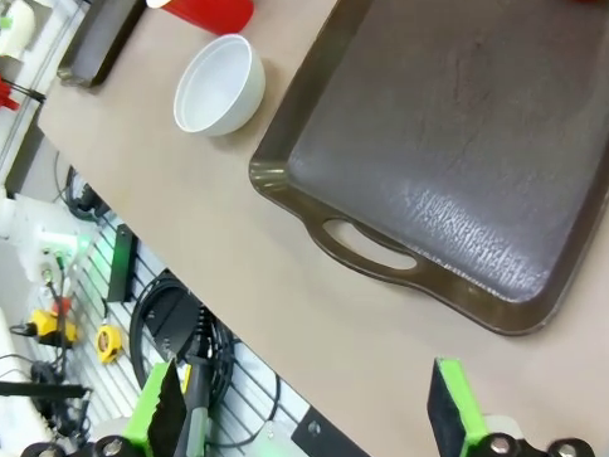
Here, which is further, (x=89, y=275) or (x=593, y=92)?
(x=89, y=275)

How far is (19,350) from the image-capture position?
96.6 centimetres

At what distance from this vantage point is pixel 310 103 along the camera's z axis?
41.5 cm

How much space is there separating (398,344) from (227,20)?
0.421 meters

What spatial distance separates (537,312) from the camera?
0.806 feet

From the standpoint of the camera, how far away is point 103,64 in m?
0.723

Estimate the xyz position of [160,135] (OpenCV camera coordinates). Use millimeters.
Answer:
(-189, -123, 574)

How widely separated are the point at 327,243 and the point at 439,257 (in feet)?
0.267

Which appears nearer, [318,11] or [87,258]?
[318,11]

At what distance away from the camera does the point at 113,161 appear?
2.096 feet

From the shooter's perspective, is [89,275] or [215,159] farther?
[89,275]

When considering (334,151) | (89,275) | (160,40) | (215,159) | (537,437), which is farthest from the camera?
(89,275)

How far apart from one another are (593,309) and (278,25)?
43.0 cm

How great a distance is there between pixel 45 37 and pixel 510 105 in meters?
4.554

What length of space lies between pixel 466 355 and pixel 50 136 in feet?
3.045

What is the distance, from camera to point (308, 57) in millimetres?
404

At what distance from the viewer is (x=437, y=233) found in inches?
12.43

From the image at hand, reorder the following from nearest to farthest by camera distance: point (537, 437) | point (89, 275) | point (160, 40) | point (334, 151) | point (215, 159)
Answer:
point (537, 437) → point (334, 151) → point (215, 159) → point (160, 40) → point (89, 275)

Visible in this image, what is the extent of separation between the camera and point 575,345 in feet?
0.794

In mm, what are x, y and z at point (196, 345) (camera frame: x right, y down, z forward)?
(-152, 165, 618)

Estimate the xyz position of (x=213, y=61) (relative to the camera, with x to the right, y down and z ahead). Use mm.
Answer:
(-103, -190, 487)

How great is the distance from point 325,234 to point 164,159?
0.299m

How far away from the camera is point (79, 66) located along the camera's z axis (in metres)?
0.855
